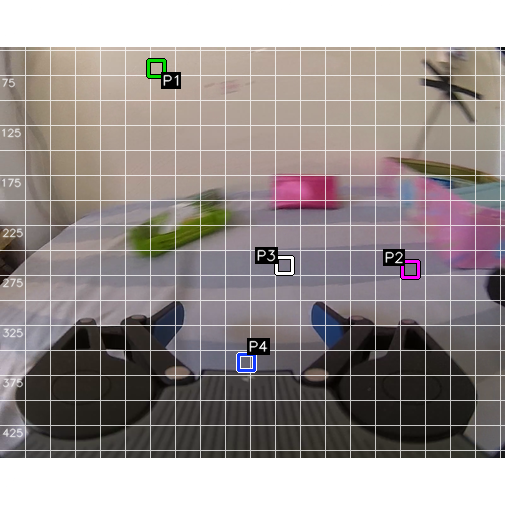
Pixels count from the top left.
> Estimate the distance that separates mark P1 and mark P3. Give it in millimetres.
Roughly 433 mm.
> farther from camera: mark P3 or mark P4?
Mark P3 is farther.
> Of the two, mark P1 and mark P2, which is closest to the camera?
Mark P2, it seems.
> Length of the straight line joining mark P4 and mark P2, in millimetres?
Close to 169 mm.
